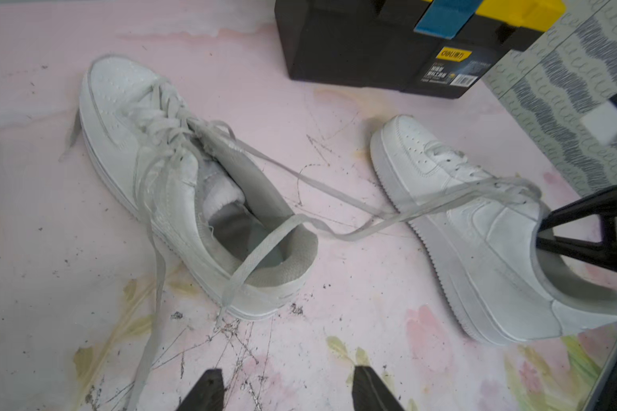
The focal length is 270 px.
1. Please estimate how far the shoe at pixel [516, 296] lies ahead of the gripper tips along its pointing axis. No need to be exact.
Something like 0.13 m.
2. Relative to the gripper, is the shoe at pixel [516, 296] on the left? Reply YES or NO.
NO
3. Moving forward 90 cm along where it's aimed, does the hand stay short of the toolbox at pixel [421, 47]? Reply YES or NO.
NO
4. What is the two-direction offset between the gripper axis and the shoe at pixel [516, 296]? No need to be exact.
In the gripper's frame, pointing the fingers straight at the shoe at pixel [516, 296] calls for a shift of 0.21 m right and 0.07 m down.
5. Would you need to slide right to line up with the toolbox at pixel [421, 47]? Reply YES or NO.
YES
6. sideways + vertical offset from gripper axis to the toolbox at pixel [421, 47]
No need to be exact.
The gripper should go 0.18 m right and 0.13 m up.
